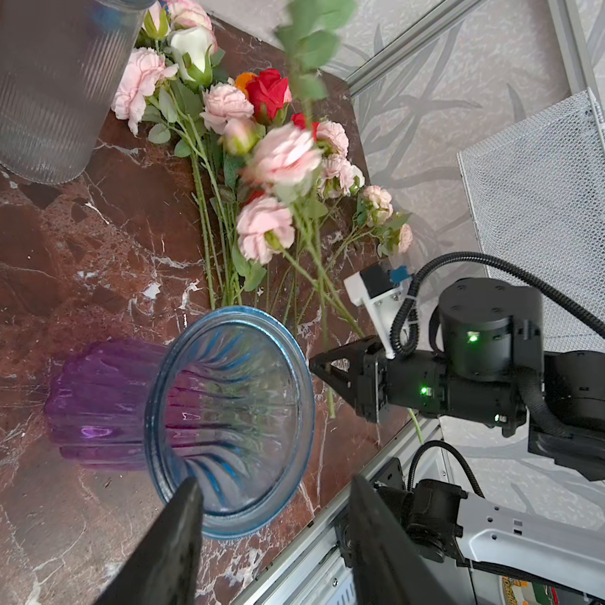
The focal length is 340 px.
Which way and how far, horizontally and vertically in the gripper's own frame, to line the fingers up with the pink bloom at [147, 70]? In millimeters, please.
120 millimeters left and 128 millimeters up
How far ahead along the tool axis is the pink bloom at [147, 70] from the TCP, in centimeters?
33.3 centimeters
